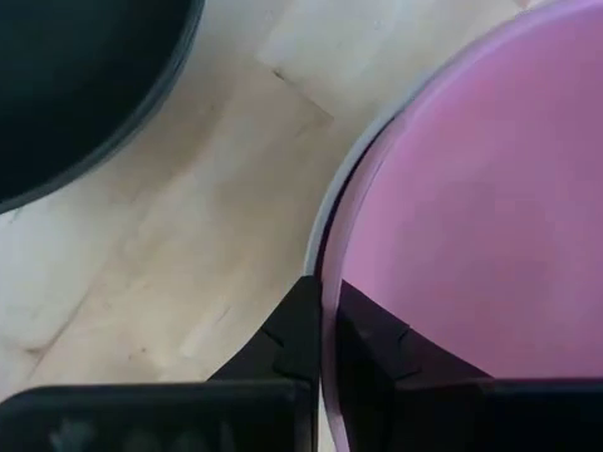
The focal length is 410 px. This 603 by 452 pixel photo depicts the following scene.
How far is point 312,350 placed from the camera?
0.066 m

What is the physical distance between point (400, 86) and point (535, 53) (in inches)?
3.17

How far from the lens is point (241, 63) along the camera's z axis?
168 millimetres

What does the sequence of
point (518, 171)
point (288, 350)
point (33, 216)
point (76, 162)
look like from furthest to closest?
point (33, 216)
point (518, 171)
point (76, 162)
point (288, 350)

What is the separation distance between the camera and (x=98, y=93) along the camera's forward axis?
0.151 metres

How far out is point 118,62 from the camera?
6.00 inches

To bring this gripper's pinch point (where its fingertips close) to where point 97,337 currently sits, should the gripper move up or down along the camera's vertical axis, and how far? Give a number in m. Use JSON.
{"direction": "down", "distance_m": 0.028}

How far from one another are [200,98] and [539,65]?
0.395 feet

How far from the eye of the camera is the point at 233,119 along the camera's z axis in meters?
0.169

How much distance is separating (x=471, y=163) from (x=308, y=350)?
0.261ft

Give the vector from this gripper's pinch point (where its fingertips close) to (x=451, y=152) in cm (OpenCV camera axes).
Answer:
(3.3, -3.8, 0.4)

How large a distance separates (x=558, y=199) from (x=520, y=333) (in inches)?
1.75

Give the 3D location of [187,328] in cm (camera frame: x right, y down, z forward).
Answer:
(-4.9, 4.4, 17.4)

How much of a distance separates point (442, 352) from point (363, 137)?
11.1cm

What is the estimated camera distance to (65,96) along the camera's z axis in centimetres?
15.3

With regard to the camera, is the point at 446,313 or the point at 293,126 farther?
the point at 293,126

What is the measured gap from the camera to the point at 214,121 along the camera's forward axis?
0.168 meters

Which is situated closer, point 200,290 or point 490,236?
point 490,236

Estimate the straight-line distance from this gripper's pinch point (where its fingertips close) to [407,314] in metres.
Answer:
0.028

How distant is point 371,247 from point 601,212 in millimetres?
78

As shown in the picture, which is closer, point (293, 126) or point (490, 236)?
point (490, 236)

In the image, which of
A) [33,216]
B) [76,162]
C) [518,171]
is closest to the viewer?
[76,162]

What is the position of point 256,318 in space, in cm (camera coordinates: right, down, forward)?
(-2.0, 4.0, 17.8)

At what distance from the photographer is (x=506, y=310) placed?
132 mm

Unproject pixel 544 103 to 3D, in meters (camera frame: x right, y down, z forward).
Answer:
(0.067, -0.034, 0.113)

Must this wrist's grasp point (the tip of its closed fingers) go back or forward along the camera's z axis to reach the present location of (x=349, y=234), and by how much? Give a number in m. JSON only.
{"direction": "back", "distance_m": 0.018}

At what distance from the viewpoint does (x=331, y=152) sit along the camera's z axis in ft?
0.581
